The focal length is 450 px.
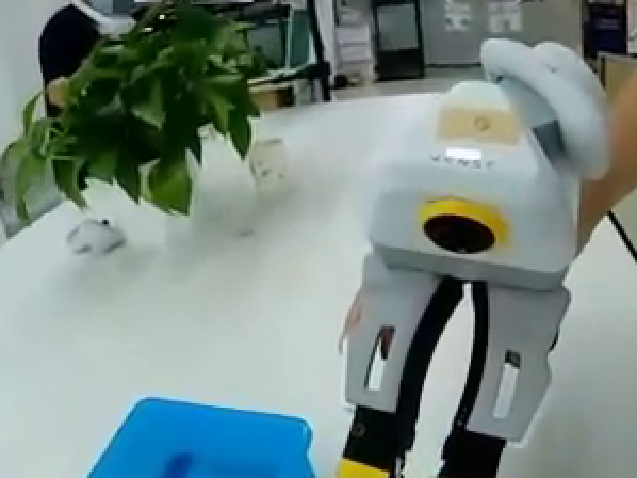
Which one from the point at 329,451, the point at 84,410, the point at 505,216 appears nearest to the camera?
the point at 505,216

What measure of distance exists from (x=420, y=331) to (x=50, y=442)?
0.331 metres

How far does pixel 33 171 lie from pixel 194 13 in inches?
11.37

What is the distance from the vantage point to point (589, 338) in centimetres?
30.7

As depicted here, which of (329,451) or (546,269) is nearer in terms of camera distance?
(546,269)

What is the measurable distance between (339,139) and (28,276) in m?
0.742

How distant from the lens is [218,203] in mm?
763

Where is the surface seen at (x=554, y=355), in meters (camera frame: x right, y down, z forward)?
(0.179, 0.087, 0.300)

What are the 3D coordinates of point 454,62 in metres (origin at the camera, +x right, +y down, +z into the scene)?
(1.794, -2.473, 5.688)

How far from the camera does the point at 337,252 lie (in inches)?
20.47

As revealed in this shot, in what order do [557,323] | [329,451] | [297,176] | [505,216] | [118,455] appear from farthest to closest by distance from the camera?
[297,176]
[329,451]
[118,455]
[557,323]
[505,216]

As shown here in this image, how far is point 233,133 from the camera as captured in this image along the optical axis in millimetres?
598

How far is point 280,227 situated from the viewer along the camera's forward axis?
61.9cm

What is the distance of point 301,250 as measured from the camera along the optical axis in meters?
0.540

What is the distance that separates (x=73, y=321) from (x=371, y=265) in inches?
17.70

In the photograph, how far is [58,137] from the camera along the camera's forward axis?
50.0 cm

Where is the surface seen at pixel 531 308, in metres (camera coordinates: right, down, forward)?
(0.081, 0.026, 0.157)

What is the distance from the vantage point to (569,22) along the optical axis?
4.864 metres

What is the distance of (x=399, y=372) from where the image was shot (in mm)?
166

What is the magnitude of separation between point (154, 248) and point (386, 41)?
6028 millimetres

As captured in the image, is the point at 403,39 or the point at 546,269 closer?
the point at 546,269

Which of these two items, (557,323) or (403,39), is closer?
(557,323)

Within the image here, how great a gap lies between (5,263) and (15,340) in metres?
0.387
